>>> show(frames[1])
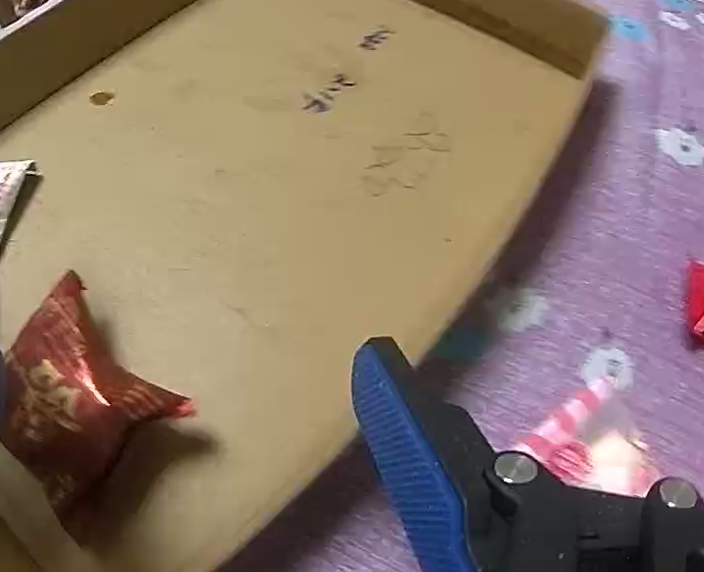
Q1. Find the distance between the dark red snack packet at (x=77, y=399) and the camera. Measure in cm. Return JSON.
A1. {"answer_cm": 14}

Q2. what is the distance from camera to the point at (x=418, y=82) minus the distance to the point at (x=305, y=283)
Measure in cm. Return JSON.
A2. {"answer_cm": 6}

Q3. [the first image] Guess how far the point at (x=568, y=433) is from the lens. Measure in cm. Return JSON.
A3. {"answer_cm": 17}

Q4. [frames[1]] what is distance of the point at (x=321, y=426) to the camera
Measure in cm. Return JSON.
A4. {"answer_cm": 17}

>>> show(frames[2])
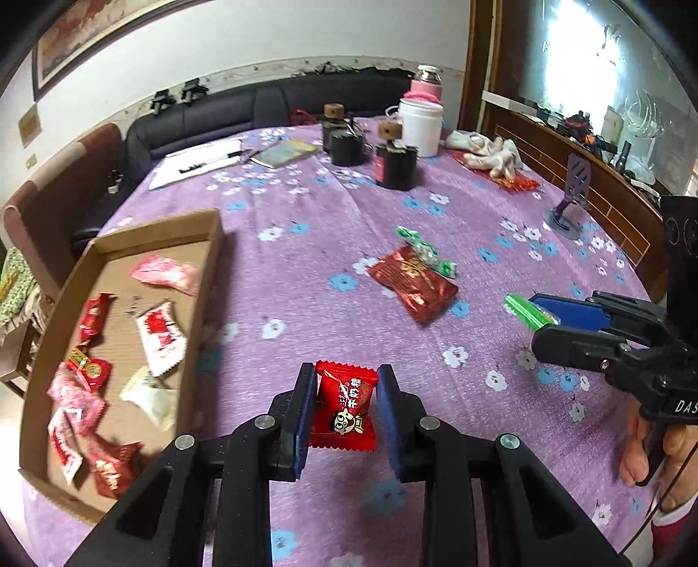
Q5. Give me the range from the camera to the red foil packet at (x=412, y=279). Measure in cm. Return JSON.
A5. {"answer_cm": 21}

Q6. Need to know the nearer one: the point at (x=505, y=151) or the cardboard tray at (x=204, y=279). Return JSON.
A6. {"answer": "cardboard tray at (x=204, y=279)"}

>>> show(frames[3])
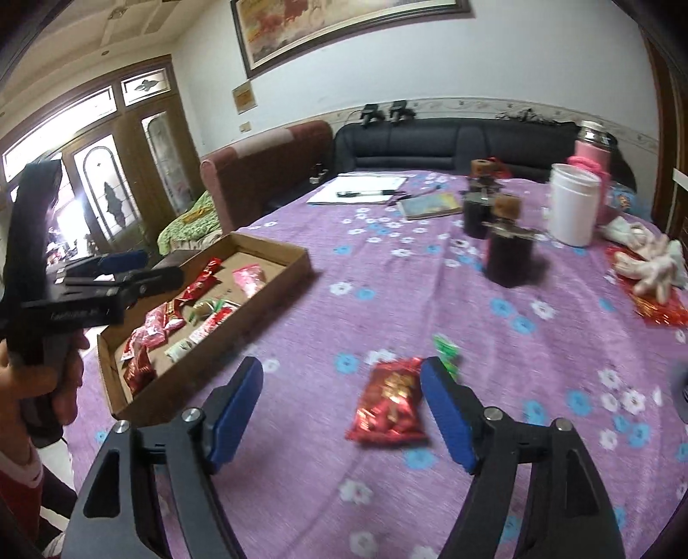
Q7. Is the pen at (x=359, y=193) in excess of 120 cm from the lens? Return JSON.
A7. {"answer": false}

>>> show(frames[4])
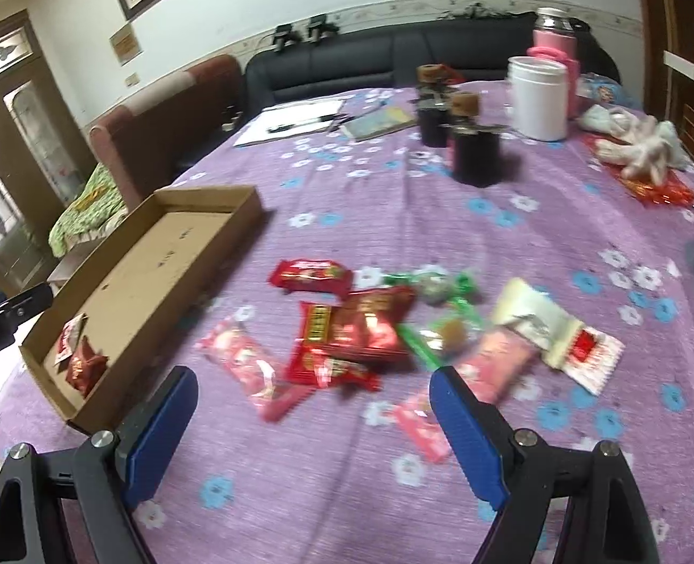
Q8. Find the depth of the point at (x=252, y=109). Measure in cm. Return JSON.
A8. {"answer_cm": 150}

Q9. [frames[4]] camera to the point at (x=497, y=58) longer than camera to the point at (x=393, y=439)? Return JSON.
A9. {"answer": true}

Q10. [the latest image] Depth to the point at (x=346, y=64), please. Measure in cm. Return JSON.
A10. {"answer_cm": 125}

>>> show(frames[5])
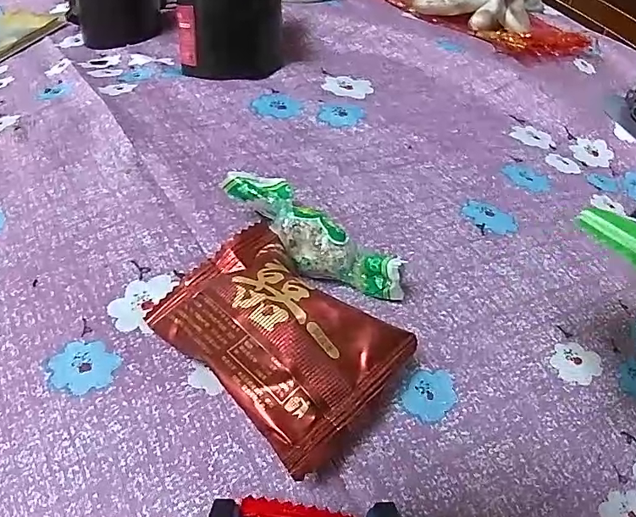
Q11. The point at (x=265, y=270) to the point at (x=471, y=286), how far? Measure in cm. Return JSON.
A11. {"answer_cm": 8}

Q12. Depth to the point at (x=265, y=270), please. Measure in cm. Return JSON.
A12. {"answer_cm": 15}

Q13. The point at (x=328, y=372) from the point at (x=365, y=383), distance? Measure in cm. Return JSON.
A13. {"answer_cm": 1}

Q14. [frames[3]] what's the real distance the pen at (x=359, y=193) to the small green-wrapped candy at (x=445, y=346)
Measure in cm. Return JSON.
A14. {"answer_cm": 44}

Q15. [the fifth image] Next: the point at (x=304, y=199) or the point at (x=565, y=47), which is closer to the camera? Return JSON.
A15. {"answer": "point at (x=304, y=199)"}

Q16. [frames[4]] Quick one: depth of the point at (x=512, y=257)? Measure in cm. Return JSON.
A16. {"answer_cm": 24}

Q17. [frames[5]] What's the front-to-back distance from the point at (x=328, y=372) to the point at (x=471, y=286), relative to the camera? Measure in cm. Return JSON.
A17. {"answer_cm": 5}

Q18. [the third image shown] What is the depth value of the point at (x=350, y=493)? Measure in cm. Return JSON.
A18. {"answer_cm": 14}

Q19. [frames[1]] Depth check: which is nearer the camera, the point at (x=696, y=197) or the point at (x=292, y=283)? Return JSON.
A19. {"answer": "point at (x=292, y=283)"}

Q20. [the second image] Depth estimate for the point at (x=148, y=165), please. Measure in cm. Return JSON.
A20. {"answer_cm": 104}

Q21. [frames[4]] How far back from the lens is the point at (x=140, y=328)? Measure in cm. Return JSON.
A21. {"answer_cm": 22}

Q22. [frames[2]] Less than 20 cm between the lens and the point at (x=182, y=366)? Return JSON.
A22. {"answer": true}

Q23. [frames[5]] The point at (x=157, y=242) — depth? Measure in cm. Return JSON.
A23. {"answer_cm": 18}

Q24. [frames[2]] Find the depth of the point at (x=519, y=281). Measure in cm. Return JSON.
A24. {"answer_cm": 24}

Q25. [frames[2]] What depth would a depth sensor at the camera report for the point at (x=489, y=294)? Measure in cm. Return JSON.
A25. {"answer_cm": 23}

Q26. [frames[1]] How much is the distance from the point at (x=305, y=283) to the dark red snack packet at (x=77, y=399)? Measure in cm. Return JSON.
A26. {"answer_cm": 8}

